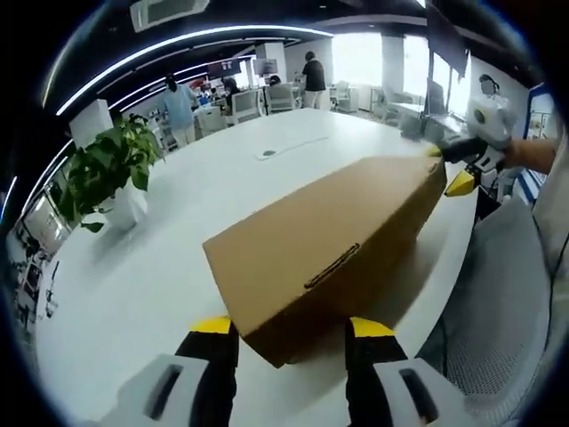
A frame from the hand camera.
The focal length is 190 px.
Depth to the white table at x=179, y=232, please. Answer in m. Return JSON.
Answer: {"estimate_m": 0.36}
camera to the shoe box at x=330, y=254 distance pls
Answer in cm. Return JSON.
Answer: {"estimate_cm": 10}
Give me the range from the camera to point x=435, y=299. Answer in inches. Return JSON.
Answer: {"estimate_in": 8}
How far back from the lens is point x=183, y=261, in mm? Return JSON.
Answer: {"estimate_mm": 304}
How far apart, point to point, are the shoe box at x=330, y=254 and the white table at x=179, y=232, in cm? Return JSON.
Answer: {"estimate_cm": 38}
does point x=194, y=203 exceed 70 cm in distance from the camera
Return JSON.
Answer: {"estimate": false}
